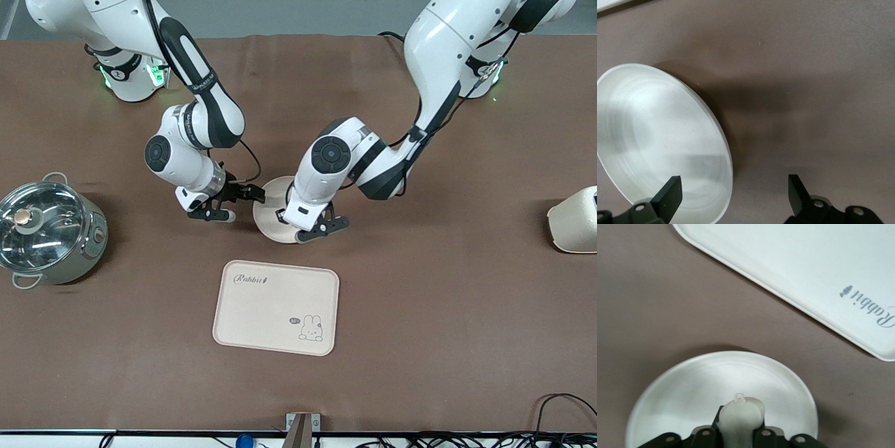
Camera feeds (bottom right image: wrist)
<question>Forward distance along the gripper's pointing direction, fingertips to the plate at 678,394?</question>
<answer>43 mm in the pointing direction.</answer>
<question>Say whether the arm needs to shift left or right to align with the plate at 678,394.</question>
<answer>Going by the photo, left.</answer>
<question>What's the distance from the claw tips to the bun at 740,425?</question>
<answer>46 mm from the fingertips.</answer>
